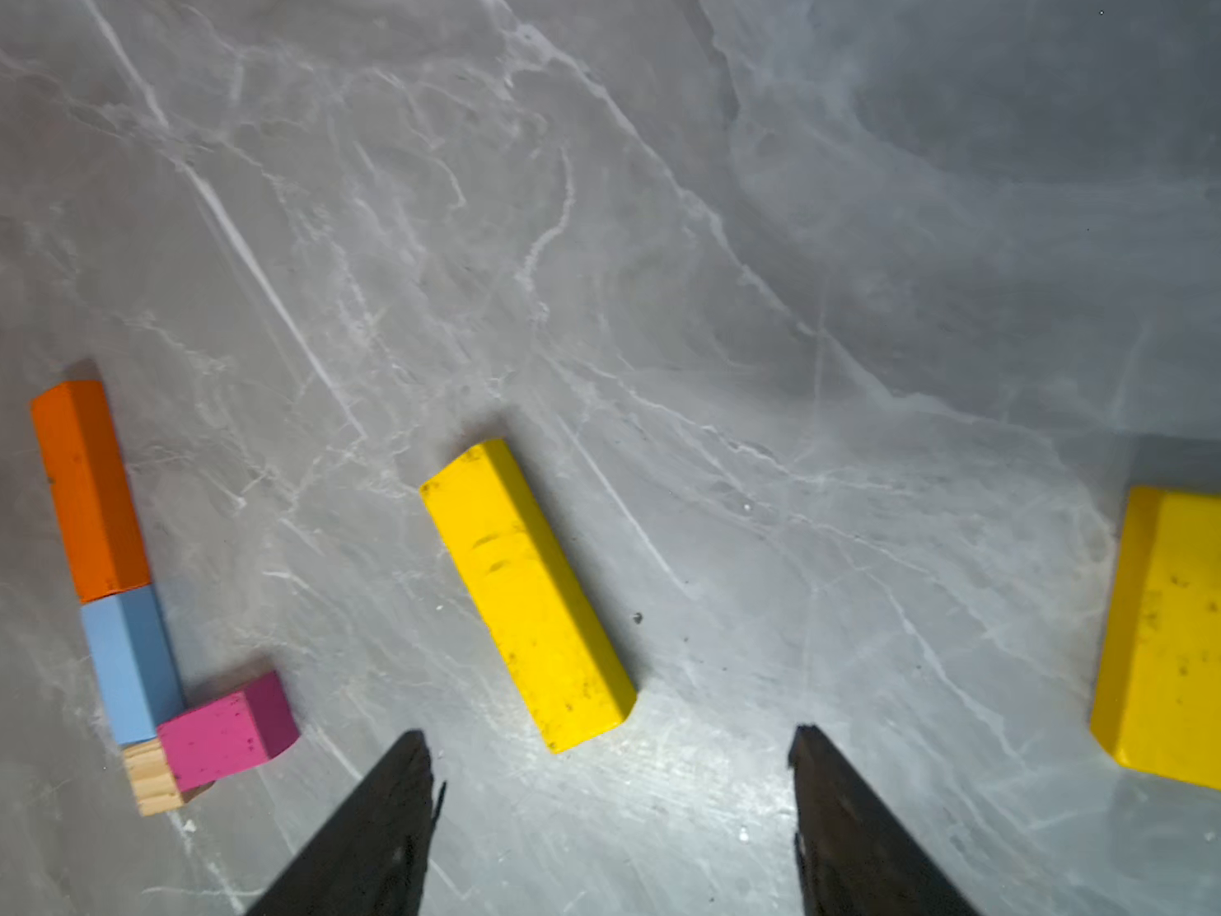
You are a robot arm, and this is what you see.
Please report the distance between the lens and the yellow block seen at 527,595. (in centimeters) Roughly is fine. The camera is 17 centimeters from the yellow block seen at 527,595.
What's the minimum gripper opening that fits around the yellow block seen at 527,595? (in centimeters) Roughly is fine. About 3 centimeters across.
